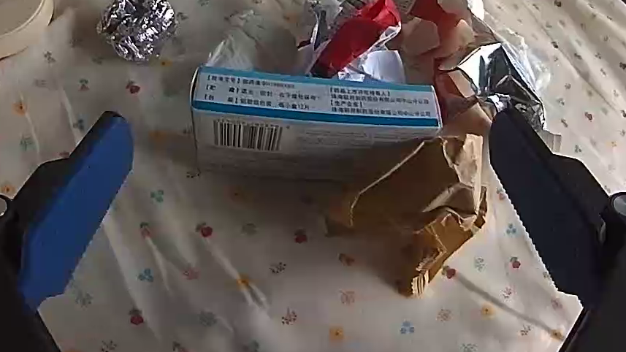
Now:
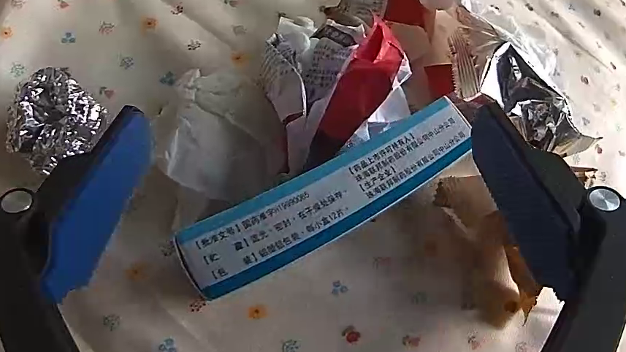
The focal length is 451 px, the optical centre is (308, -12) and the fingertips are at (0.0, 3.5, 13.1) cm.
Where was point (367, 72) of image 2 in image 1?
[363, 23]
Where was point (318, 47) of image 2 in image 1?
[342, 10]
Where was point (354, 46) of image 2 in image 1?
[363, 8]
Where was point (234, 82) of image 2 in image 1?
[275, 24]
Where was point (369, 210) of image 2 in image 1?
[329, 118]
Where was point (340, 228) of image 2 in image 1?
[302, 115]
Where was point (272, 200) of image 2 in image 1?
[266, 78]
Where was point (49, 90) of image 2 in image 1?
out of view
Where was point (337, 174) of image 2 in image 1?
[319, 86]
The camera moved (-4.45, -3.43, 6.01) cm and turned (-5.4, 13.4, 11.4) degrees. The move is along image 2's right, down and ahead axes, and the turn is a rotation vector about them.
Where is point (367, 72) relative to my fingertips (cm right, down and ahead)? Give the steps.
Match in image 1: (363, 23)
Lens distortion: small
Corrected for the turn = (363, 23) rotated by (5.4, -13.4, -11.4) degrees = (259, -21)
Parallax in x = 259 - 367 = -108 px
Pixels from centre = 259 - 308 = -49 px
Depth = (focal length * move right - pixels from centre * move ahead) / parallax = (451 * (-4.45) - (-49) * 6.01) / (-108) = (-2006.95 - (-294.49)) / (-108) = -1712.46 / (-108) = 15.9 cm
Right of the camera = (x - centre x) * depth / focal length = (367 - 308) * 15.9 / 451 = 2.1 cm
Down from the camera = (y - centre y) * depth / focal length = (72 - (-12)) * 15.9 / 451 = 3.0 cm
Offset = (right, down, depth) - fingertips = (2.1, 3.0, 15.9) - (0.0, 3.5, 13.1) = (2.1, -0.5, 2.8) cm
Between the fingers? no
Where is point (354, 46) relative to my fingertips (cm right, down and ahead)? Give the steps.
Match in image 1: (363, 8)
Lens distortion: small
Corrected for the turn = (363, 8) rotated by (5.4, -13.4, -11.4) degrees = (256, -35)
Parallax in x = 256 - 354 = -98 px
Pixels from centre = 256 - 308 = -52 px
Depth = (focal length * move right - pixels from centre * move ahead) / parallax = (451 * (-4.45) - (-52) * 6.01) / (-98) = (-2006.95 - (-312.52)) / (-98) = -1694.43 / (-98) = 17.3 cm
Right of the camera = (x - centre x) * depth / focal length = (354 - 308) * 17.3 / 451 = 1.8 cm
Down from the camera = (y - centre y) * depth / focal length = (46 - (-12)) * 17.3 / 451 = 2.2 cm
Offset = (right, down, depth) - fingertips = (1.8, 2.2, 17.3) - (0.0, 3.5, 13.1) = (1.8, -1.3, 4.2) cm
Between the fingers? no
